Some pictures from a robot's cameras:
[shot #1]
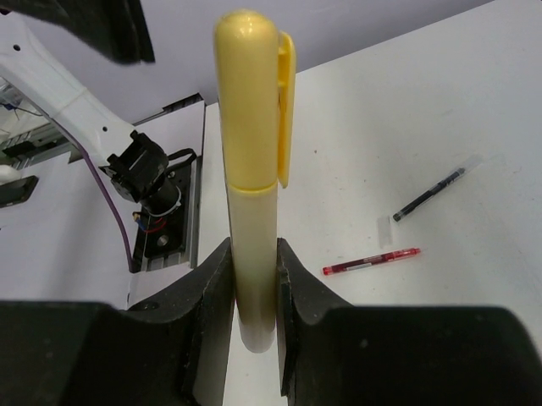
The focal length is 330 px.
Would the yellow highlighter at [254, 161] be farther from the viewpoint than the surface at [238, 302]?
no
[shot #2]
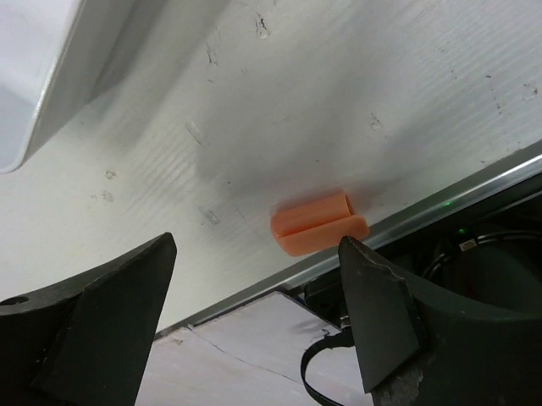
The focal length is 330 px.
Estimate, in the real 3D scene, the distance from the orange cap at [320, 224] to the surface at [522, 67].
3.7 inches
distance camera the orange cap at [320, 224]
6.0 inches
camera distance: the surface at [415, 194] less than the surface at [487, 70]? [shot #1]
yes
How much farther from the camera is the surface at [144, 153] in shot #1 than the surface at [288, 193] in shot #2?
12.2 inches
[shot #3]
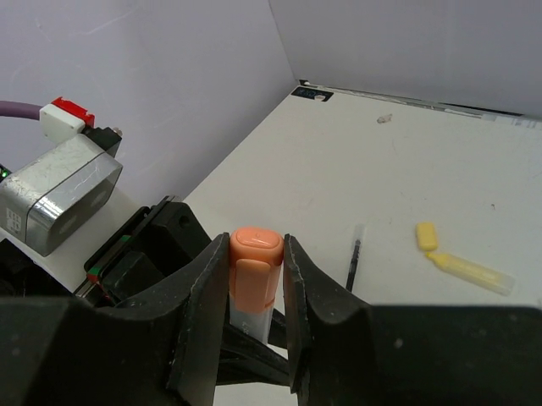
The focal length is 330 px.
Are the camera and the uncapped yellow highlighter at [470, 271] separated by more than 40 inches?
no
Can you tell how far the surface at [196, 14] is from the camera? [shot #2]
4.4 inches
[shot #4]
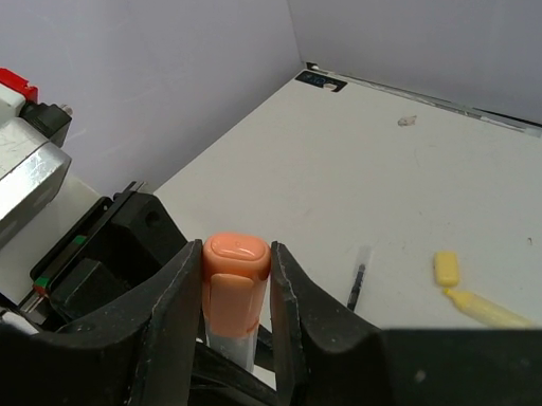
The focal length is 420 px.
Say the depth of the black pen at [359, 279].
19.9 inches
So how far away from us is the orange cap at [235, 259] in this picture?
5.3 inches
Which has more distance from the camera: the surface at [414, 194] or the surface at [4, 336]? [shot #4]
the surface at [414, 194]
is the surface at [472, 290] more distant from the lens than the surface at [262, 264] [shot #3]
yes
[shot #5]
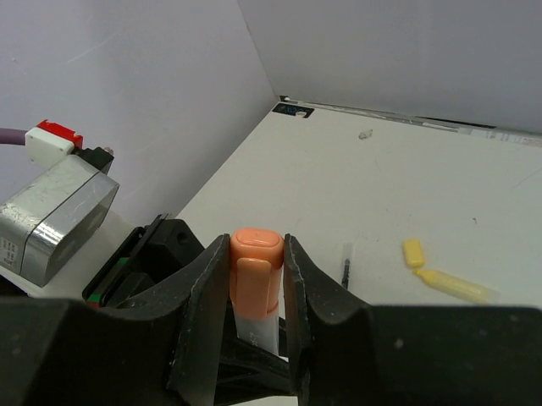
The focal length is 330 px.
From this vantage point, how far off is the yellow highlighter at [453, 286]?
16.9 inches
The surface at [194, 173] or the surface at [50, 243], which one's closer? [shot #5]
the surface at [50, 243]
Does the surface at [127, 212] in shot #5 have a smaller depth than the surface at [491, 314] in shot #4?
no
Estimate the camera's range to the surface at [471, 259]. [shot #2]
5.9 inches
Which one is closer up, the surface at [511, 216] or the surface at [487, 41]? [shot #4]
the surface at [511, 216]
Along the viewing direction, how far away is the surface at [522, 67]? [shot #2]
4.5 inches
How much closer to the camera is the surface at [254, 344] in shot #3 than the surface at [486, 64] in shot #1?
13.9 inches
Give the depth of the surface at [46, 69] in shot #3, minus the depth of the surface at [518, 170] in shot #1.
3.6 inches
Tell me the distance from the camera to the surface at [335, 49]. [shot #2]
4.5 inches
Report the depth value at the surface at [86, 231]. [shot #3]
6.5 inches
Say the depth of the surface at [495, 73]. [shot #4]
24.4 inches
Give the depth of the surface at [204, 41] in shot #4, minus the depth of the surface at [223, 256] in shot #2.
20.3 inches
